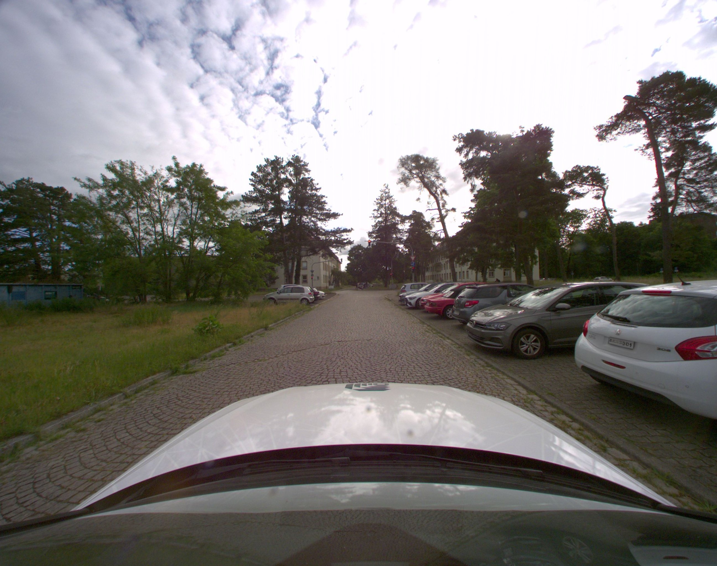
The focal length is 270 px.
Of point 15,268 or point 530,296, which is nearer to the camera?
point 530,296

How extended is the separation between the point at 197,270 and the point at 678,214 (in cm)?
6507

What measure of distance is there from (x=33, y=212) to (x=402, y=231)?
63743 millimetres

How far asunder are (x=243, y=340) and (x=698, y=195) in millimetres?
61089

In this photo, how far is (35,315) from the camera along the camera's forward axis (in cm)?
1346

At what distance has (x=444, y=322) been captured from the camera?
10.3 metres

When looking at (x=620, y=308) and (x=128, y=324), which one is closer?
(x=620, y=308)

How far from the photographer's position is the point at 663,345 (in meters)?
2.79

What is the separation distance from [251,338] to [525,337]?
747 cm

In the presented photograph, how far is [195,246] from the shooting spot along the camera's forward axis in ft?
63.1

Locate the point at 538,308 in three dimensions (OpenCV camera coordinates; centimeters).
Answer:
(356, 54, 547)

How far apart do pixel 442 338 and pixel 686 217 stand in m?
58.9

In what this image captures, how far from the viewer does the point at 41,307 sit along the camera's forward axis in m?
14.1

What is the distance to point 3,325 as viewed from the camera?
10.8 m

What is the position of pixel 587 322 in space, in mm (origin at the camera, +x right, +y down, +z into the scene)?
(3138, 571, 3756)

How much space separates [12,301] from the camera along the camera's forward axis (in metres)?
14.1

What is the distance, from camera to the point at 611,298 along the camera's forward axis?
3693mm

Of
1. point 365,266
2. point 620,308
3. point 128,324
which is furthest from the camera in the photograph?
point 365,266

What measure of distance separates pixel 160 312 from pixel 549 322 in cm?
1377

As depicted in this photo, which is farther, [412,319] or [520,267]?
[520,267]

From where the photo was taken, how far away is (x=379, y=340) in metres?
7.08

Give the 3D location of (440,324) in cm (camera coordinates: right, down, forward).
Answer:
(290, 158, 1006)

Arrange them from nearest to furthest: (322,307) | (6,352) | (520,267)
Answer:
(6,352) < (322,307) < (520,267)
